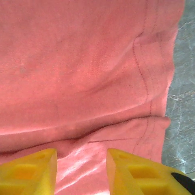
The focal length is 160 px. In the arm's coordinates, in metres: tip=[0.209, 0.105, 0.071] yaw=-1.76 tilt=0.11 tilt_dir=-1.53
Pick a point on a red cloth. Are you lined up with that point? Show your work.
Red cloth: pixel (64, 73)
Going straight down, the gripper lands at: (76, 112)
Error right in the image: about -0.008 m
Error up in the image: about 0.034 m
Image right, in the arm's axes = (cos(yaw), sin(yaw)) = (cos(-1.76), sin(-1.76)) = (-0.188, -0.982)
Image up, in the arm's axes = (-sin(yaw), cos(yaw)) = (0.982, -0.188)
Move = error right * image right + error up * image up = -0.008 * (-0.188, -0.982) + 0.034 * (0.982, -0.188) = (0.035, 0.001) m
Target = tip + move = (0.209, 0.105) + (0.035, 0.001) = (0.244, 0.106) m
Distance to move = sqrt(0.035^2 + 0.001^2) = 0.035 m
Lined up (within 0.02 m)? 0.035 >= 0.02, so no
